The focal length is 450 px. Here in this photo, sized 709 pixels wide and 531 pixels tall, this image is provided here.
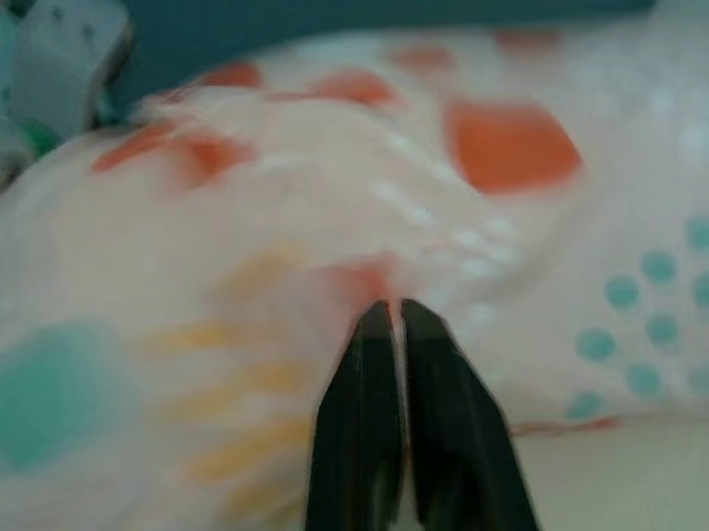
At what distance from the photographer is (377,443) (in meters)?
0.067

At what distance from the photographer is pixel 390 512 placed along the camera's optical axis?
0.071 m

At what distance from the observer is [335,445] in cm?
6.6

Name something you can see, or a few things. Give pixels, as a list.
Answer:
- pillow (276, 254)

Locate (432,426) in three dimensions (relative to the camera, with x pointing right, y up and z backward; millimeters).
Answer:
(12, -26, -70)

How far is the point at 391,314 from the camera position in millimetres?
92

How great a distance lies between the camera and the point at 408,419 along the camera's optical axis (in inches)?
2.96

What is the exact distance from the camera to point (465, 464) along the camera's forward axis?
65 millimetres

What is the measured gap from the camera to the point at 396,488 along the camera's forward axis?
0.233ft

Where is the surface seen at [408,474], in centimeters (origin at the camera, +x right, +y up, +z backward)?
(0.9, -3.7, -7.9)

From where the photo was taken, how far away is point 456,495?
65 mm
